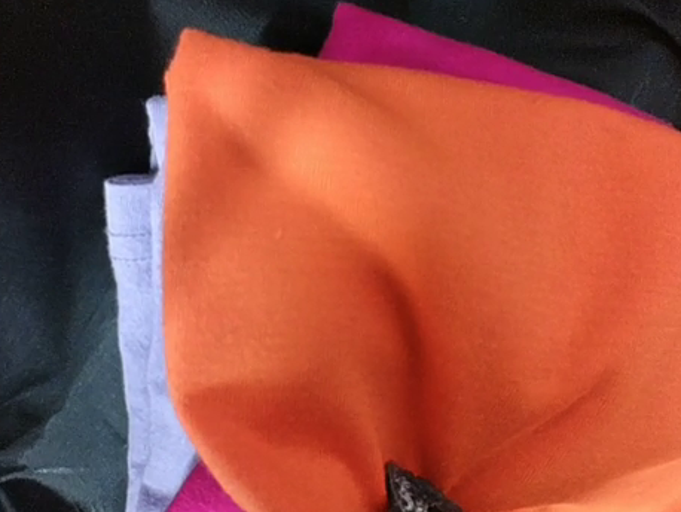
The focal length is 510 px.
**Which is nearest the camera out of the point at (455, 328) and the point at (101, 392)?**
The point at (455, 328).

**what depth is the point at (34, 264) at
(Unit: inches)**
4.3 in.

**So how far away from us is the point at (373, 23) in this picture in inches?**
4.0 in.

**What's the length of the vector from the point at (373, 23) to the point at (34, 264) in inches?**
3.8 in.

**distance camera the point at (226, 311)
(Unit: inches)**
2.9 in.

